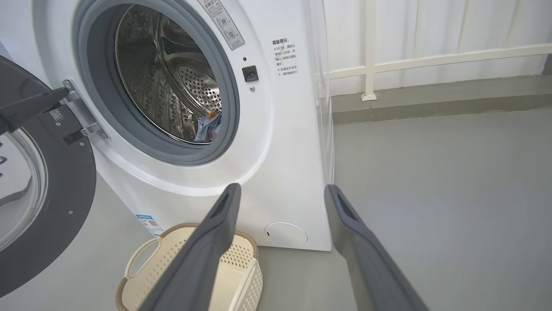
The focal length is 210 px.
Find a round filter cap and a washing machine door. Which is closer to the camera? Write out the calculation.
Round filter cap: at (285, 234), depth ~ 49.0 cm
Washing machine door: at (64, 185), depth ~ 40.1 cm
Compare the depths: 40.1 < 49.0
Answer: washing machine door
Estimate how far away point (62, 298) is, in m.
0.57
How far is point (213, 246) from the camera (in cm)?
6.8
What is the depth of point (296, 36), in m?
0.26
